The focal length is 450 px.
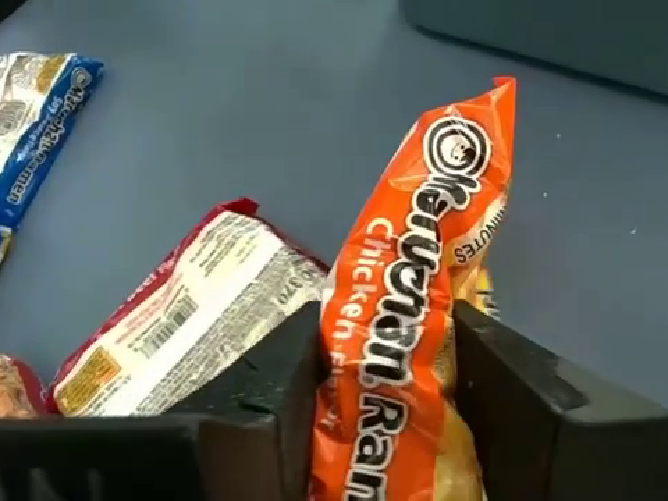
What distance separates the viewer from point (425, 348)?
0.274ft

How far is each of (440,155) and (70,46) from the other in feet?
1.28

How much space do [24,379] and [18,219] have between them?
0.412ft

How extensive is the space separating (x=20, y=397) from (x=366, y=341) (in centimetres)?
19.6

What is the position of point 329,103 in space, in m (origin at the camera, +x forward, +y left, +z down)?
(0.255, 0.002, -0.082)

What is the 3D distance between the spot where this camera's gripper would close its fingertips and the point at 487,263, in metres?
0.10

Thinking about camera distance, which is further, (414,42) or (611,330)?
(414,42)

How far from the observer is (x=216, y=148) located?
0.27 m

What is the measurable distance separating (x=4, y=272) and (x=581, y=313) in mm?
319

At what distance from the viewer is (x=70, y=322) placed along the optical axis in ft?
0.83

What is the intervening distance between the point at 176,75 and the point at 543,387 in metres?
0.31

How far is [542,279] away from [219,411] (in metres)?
0.16

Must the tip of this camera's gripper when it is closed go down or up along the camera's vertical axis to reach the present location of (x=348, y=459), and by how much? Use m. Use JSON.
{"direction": "down", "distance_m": 0.018}

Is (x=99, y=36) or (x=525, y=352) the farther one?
(x=99, y=36)

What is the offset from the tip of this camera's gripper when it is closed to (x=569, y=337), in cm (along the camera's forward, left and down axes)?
(6.0, -7.5, 1.5)

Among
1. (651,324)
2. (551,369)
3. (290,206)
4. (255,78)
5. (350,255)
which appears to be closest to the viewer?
(551,369)

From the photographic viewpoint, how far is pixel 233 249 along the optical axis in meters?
0.20

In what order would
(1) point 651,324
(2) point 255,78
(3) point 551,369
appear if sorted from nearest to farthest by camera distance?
(3) point 551,369 < (1) point 651,324 < (2) point 255,78

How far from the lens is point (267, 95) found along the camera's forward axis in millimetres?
274

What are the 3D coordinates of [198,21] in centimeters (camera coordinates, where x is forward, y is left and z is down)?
(32.9, 9.7, -16.5)

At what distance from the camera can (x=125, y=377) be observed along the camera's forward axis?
18.2 cm

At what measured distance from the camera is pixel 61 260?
273 mm

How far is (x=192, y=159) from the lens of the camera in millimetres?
273

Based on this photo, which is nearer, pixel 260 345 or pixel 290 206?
pixel 260 345

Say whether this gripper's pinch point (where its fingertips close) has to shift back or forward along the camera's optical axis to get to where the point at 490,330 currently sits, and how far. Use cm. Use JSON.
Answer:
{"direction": "back", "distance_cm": 2.2}

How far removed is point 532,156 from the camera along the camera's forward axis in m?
0.20

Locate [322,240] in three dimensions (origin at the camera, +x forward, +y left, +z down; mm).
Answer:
(221, 5, -5)
